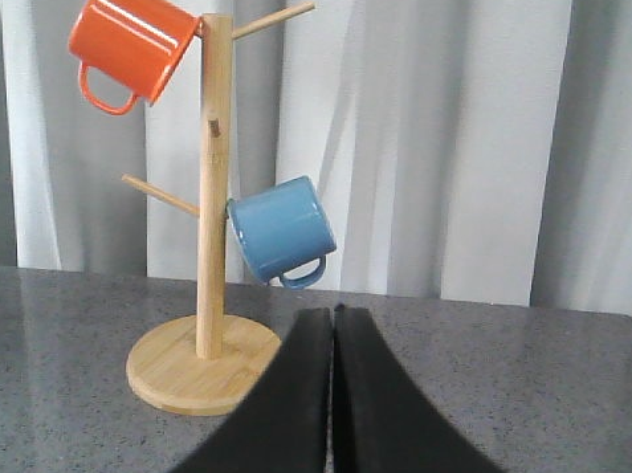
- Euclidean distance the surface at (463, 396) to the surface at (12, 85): 50.1 cm
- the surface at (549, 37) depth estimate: 57.8 cm
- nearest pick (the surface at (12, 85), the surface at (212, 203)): The surface at (212, 203)
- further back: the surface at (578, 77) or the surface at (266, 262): The surface at (578, 77)
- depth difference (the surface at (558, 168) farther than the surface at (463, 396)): 10.7 cm
